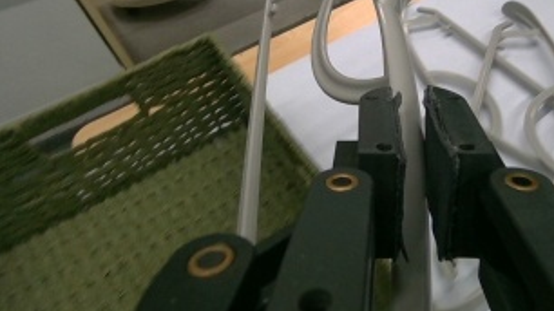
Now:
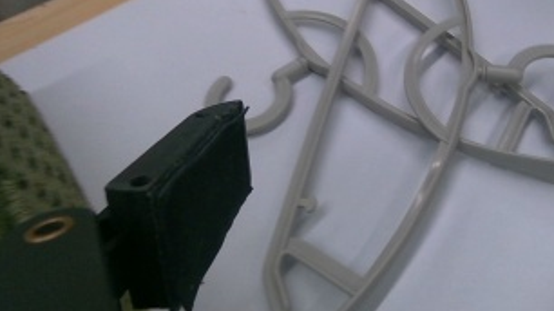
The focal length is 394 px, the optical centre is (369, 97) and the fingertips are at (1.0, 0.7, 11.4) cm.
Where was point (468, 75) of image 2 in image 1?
out of view
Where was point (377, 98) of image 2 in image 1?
[502, 139]
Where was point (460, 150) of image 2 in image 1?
out of view
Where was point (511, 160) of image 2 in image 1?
out of view
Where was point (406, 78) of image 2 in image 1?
[526, 127]
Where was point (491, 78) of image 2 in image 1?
out of view
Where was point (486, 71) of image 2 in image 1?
out of view
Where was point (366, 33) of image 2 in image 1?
[490, 91]
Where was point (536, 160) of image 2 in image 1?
out of view
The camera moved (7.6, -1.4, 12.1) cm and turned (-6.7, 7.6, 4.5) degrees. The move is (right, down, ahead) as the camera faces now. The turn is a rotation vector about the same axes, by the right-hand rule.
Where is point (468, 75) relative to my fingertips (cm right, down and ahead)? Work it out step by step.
Match in image 1: out of view, so can't triangulate
Depth ≈ 29.9 cm
Right of the camera = (x - centre x) · depth / focal length = (468 - 369) · 29.9 / 394 = 7.5 cm
Down from the camera = (y - centre y) · depth / focal length = (75 - 97) · 29.9 / 394 = -1.7 cm
From the fingertips = (right, down, depth) - fingertips = (7.5, -1.7, 29.9) - (1.0, 0.7, 11.4) = (6.5, -2.4, 18.5) cm
Would the fingertips close on that exact spot? no
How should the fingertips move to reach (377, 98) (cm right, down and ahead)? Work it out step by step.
Match in image 1: (502, 139)
Lens distortion: small
Corrected for the turn = (502, 139) rotated by (6.7, -7.6, -4.5) degrees = (447, 84)
Parallax in x = 447 - 377 = 70 px
Pixels from centre = 447 - 369 = 78 px
Depth = (focal length · move right - pixels from centre · move ahead) / parallax = (394 · 7.6 - 78 · 12.1) / 70 = (2994.4 - 943.8) / 70 = 2050.6 / 70 = 29.3 cm
Right of the camera = (x - centre x) · depth / focal length = (377 - 369) · 29.3 / 394 = 0.6 cm
Down from the camera = (y - centre y) · depth / focal length = (98 - 97) · 29.3 / 394 = 0.1 cm
From the fingertips = (right, down, depth) - fingertips = (0.6, 0.1, 29.3) - (1.0, 0.7, 11.4) = (-0.4, -0.6, 17.9) cm
Would the fingertips close on that exact spot? no
